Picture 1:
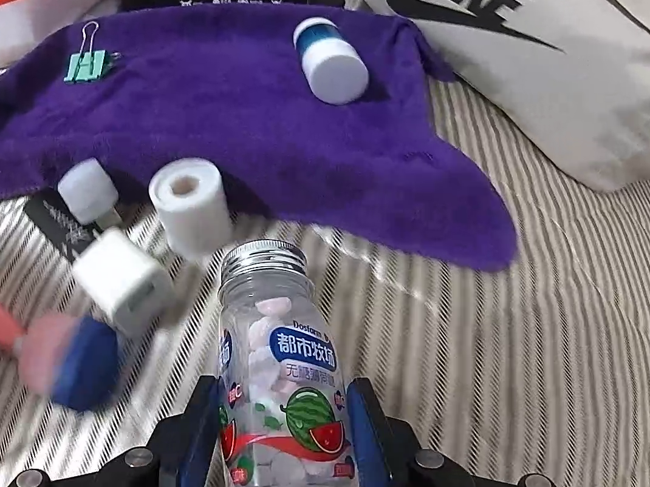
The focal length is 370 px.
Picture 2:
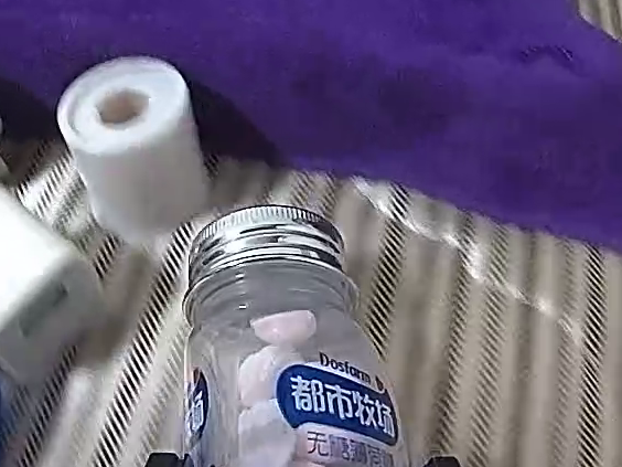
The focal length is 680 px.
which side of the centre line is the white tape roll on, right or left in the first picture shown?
left
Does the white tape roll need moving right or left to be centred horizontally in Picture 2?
right
